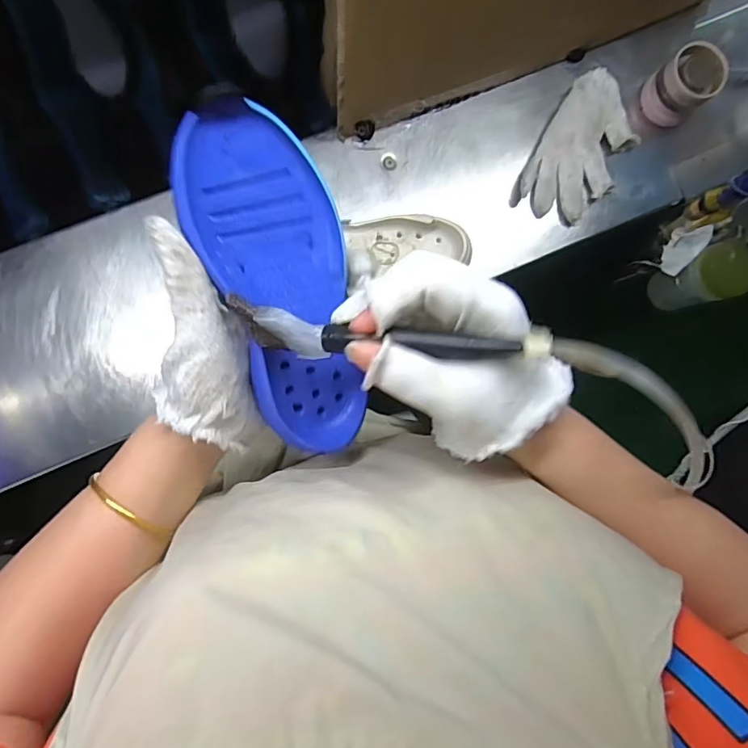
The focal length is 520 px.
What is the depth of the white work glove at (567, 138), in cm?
62.1
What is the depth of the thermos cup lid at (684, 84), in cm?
61.7
